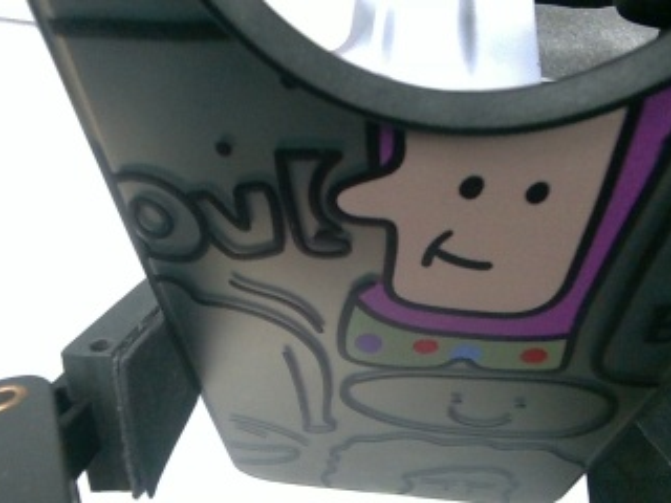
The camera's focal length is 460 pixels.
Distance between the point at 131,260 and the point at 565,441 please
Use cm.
Somewhere around 17.3 cm.

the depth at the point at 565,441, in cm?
Maybe 8.0 cm.

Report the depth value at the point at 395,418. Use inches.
Approximately 3.2 in.

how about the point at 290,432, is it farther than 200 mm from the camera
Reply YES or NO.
NO

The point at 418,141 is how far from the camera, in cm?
Around 4.2 cm.

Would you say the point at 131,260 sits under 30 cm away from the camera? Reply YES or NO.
YES

